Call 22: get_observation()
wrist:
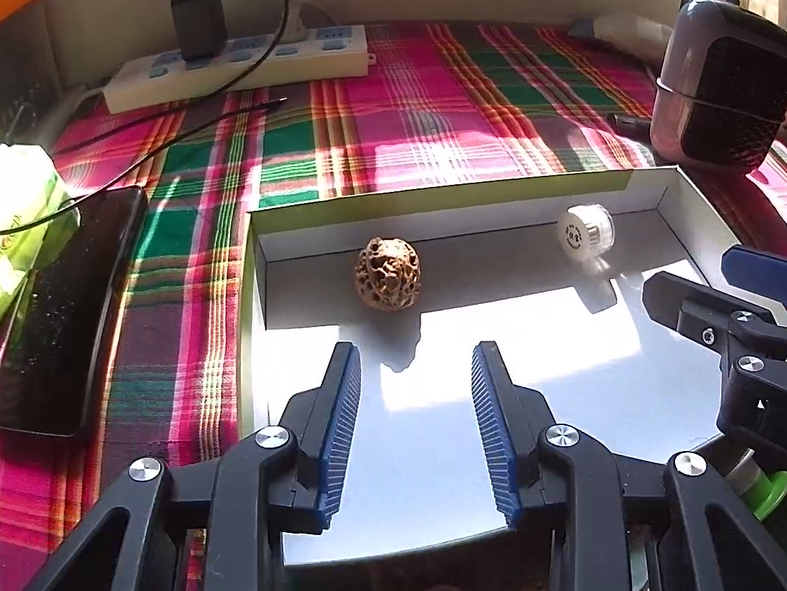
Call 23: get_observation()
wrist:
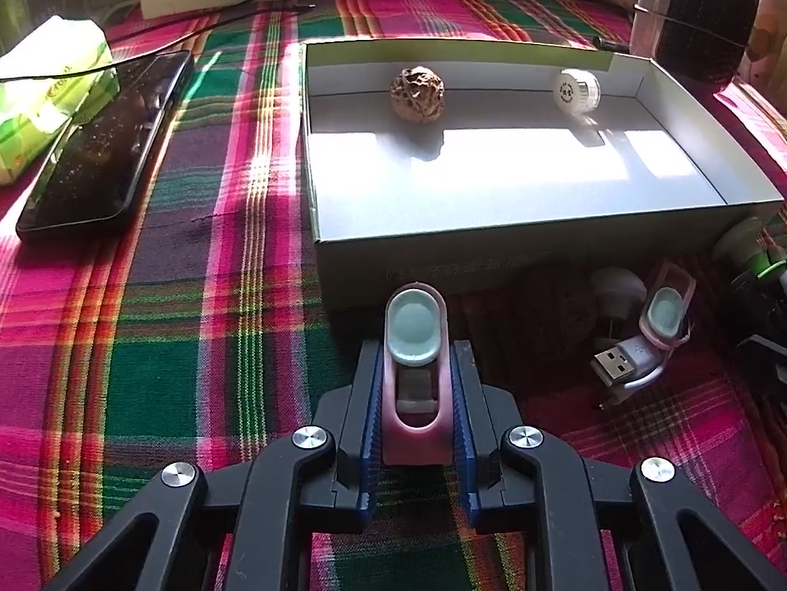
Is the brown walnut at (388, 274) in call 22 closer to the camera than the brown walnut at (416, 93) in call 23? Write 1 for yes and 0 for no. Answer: 1
